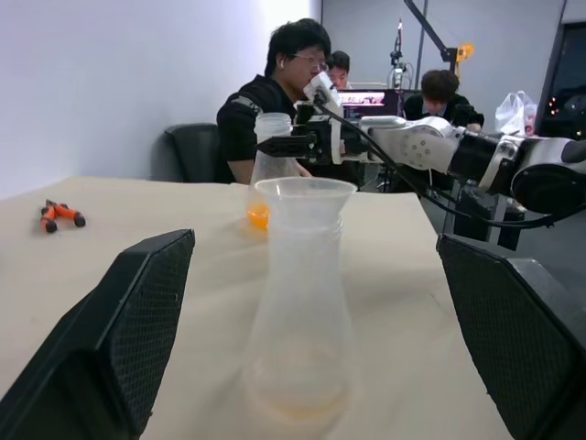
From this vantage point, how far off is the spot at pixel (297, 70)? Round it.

The z-distance from the camera to the spot at pixel (297, 70) is 109 centimeters.

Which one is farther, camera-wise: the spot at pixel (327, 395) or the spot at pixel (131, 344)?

Of the spot at pixel (327, 395) and the spot at pixel (131, 344), the more remote from the camera is the spot at pixel (327, 395).

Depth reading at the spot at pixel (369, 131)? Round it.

The spot at pixel (369, 131) has a depth from the camera of 43 centimeters.

